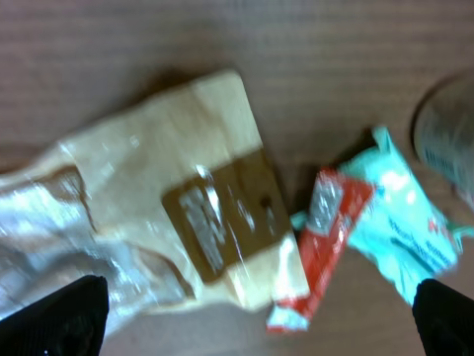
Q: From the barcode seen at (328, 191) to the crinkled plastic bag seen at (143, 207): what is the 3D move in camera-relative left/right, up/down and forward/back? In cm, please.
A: left: 10.2 cm, down: 0.8 cm, back: 0.9 cm
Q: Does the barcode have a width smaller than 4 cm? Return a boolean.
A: true
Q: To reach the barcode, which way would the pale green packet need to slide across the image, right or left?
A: left
